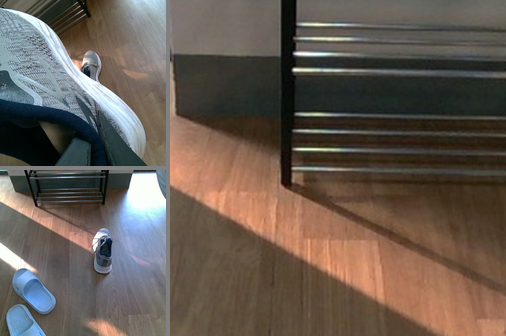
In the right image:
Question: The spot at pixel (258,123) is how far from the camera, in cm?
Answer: around 118.9 cm

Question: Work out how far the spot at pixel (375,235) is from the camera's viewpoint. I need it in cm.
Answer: around 92.3 cm

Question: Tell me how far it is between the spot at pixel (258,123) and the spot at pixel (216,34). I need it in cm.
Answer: around 16.7 cm

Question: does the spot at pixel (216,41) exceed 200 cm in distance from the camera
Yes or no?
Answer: no

